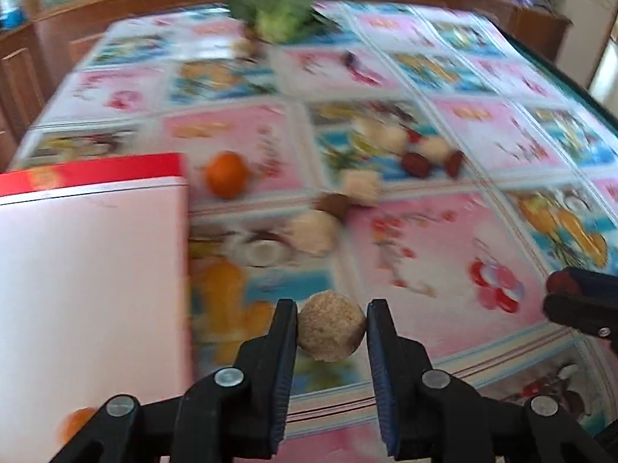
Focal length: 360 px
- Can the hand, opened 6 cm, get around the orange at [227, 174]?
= yep
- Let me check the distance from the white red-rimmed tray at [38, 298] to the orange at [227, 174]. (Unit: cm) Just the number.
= 15.7
